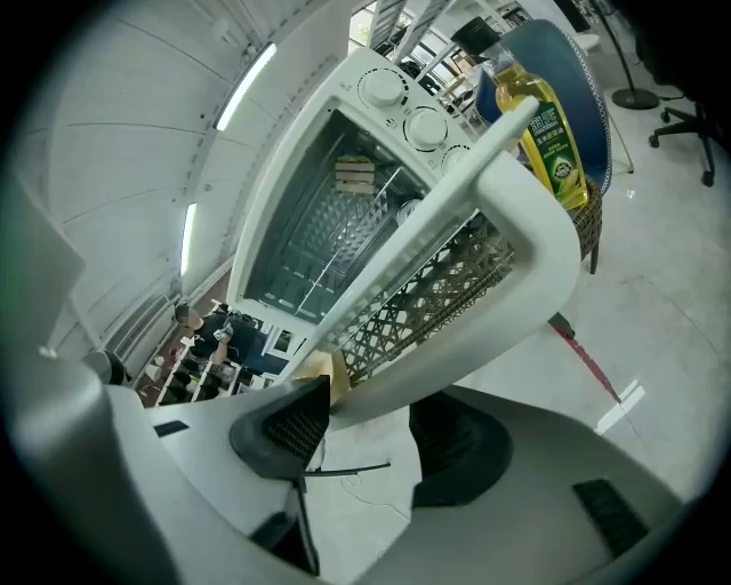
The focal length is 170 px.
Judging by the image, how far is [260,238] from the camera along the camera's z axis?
21.3 centimetres

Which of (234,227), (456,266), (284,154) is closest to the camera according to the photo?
(284,154)

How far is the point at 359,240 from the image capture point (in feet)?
1.560

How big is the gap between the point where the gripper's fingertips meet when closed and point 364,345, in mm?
259

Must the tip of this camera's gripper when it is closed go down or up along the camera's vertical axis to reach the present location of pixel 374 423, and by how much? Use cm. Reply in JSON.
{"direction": "down", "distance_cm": 84.7}

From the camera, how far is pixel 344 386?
1.000ft

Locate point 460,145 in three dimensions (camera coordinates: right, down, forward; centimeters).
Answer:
(10.7, -17.1, 15.0)

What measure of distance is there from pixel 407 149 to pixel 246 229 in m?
0.222

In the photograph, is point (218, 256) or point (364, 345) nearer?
point (364, 345)

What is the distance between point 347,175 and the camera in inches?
11.95

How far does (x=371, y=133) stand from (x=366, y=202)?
27.2cm

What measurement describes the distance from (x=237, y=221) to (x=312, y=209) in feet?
15.231

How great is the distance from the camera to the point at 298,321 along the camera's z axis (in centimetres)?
32.1

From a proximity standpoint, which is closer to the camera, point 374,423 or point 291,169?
point 291,169

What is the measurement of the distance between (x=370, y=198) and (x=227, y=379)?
9.346 feet

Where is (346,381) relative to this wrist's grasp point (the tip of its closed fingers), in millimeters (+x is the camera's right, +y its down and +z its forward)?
(-37, 123, 211)

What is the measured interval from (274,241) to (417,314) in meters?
0.269

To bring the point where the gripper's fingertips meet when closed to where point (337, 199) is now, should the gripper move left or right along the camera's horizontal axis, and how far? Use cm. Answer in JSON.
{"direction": "left", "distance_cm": 7.3}

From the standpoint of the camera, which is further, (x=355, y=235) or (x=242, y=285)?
(x=355, y=235)

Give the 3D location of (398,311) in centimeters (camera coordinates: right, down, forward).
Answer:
(5.5, 3.6, 31.7)

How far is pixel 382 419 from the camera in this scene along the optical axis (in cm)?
98.6

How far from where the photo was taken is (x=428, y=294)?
26.9 cm

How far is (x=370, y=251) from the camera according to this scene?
48.2cm

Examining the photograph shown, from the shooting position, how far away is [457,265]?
0.240 metres

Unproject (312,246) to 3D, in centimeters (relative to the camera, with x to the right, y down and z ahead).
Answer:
(-16.2, -13.3, 47.3)

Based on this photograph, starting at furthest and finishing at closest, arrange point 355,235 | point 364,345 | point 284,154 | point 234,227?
point 234,227
point 355,235
point 364,345
point 284,154

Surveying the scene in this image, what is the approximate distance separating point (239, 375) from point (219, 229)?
325.8cm
